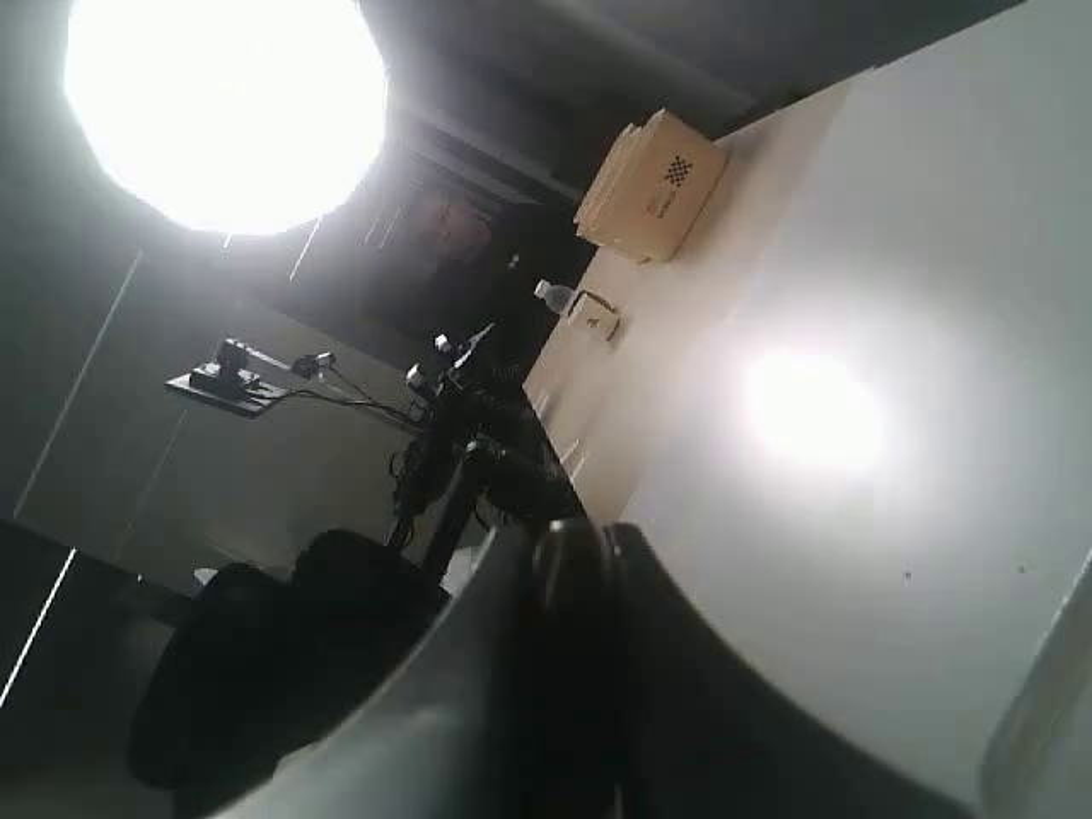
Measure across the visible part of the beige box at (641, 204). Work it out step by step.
Real span: about 27.3 cm
Opposite edges: (617, 249), (685, 125)
Span in pixels = sqrt((685 - 617)^2 + (249 - 125)^2) = 141 px
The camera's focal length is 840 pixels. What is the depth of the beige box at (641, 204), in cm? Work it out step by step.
Distance = focal length * real span / span in pixels = 840 * 27.3 / 141 = 162.6 cm
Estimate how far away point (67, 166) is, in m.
3.173
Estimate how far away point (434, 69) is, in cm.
365.5
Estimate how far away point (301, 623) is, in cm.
122.9
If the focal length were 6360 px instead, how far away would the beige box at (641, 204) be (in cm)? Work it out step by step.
Distance = focal length * real span / span in pixels = 6360 * 27.3 / 141 = 1231.4 cm
